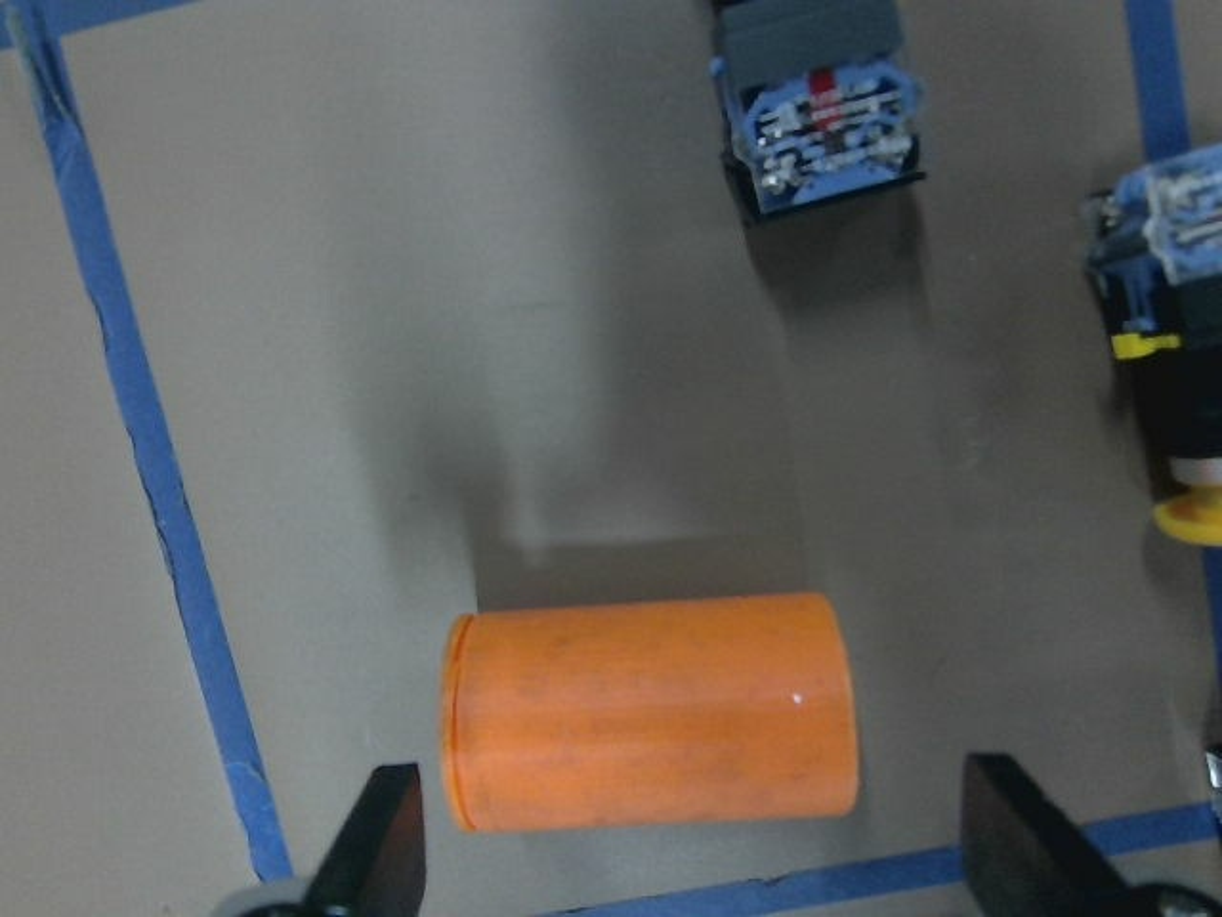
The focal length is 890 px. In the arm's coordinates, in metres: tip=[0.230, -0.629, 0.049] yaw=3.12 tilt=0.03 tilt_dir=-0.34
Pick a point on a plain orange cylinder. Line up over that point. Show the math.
Plain orange cylinder: at (652, 736)
Spot straight below the gripper: (683, 758)
Error right in the picture ≈ -0.006 m
Error up in the picture ≈ 0.004 m
Picture right, in the arm's axes = (cos(yaw), sin(yaw)) = (cos(3.12), sin(3.12)) = (-1.000, 0.022)
Picture up, in the arm's axes = (-sin(yaw), cos(yaw)) = (-0.022, -1.000)
Move = error right × picture right + error up × picture up = -0.006 × (-1.000, 0.022) + 0.004 × (-0.022, -1.000) = (0.006, -0.004) m
Target = tip + move = (0.230, -0.629) + (0.006, -0.004) = (0.236, -0.633) m
Length of the move = √(0.006² + (-0.004)²) = 0.007 m
Lined up before the move (within 0.02 m)? 0.007 < 0.02, so yes
